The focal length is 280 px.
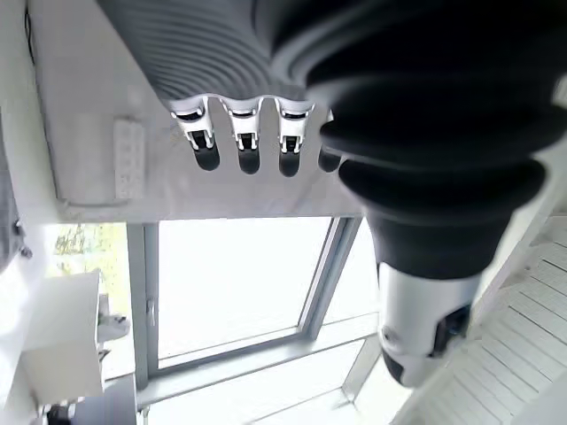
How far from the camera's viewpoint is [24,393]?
1.813 feet

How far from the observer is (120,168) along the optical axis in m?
0.740

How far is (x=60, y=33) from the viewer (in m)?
0.582

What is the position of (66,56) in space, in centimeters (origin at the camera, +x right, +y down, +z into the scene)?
(-48.4, -38.0, 60.2)

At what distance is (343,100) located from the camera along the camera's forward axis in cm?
5.6

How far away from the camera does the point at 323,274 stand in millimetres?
1504

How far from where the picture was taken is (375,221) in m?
0.068

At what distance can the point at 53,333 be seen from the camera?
2.005ft

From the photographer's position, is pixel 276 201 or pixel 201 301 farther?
pixel 201 301

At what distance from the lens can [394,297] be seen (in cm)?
7.7

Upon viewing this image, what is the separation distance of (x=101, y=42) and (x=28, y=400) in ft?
2.603

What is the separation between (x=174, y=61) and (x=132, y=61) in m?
0.764

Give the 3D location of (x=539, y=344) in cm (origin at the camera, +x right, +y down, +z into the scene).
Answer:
(132.1, 60.8, 141.9)

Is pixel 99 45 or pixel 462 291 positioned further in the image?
pixel 99 45

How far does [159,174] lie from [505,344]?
6.355 ft

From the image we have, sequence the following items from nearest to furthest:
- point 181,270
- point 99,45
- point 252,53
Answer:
point 252,53 < point 99,45 < point 181,270

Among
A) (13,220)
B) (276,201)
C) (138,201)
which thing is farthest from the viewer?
(276,201)

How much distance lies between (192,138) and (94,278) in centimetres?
81.7

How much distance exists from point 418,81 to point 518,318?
2003mm

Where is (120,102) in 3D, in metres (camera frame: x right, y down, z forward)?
(-0.410, -0.310, 0.677)

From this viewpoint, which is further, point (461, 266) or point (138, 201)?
point (138, 201)

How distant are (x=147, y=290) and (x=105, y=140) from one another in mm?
717

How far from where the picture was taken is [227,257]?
4.291ft
